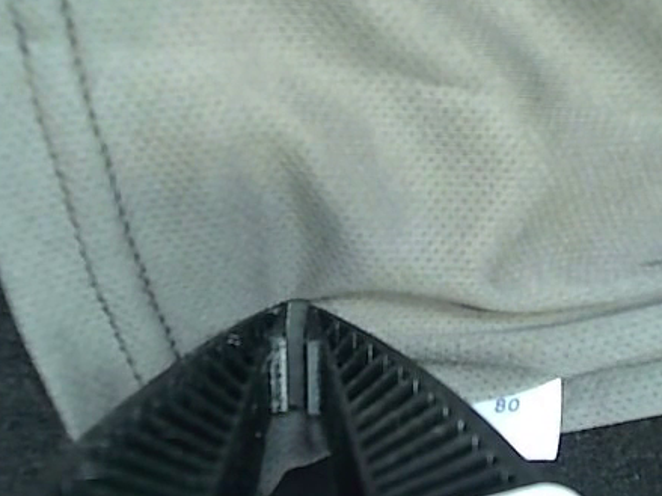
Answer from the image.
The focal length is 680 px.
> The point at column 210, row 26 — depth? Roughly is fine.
13cm
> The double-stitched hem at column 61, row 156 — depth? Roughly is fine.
13cm
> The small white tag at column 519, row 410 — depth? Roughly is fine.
18cm
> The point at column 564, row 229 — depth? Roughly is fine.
16cm
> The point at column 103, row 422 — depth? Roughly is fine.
11cm
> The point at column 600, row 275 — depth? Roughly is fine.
17cm
